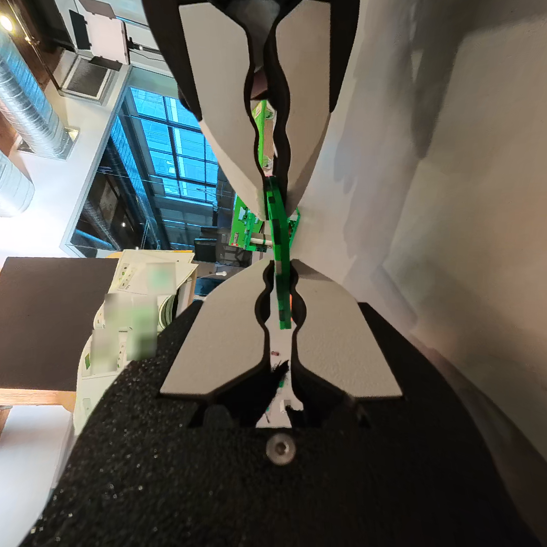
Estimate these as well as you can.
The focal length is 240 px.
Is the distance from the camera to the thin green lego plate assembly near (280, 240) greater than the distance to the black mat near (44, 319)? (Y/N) N
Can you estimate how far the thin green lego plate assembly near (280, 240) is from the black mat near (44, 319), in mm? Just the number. 670
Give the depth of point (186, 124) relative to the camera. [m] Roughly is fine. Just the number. 4.64
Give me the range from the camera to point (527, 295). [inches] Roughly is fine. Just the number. 3
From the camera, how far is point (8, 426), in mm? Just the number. 2875
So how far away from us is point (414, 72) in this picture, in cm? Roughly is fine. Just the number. 14
